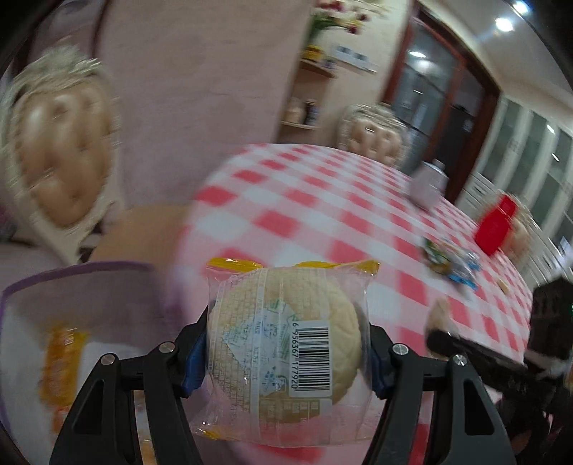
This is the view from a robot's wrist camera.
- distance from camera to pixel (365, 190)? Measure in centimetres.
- 54.3cm
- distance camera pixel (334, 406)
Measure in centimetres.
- 6.7cm
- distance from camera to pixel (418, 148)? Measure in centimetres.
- 158.8cm
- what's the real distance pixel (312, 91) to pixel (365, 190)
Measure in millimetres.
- 935mm
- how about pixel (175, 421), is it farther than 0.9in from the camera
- yes
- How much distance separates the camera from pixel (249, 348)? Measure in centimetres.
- 8.1cm
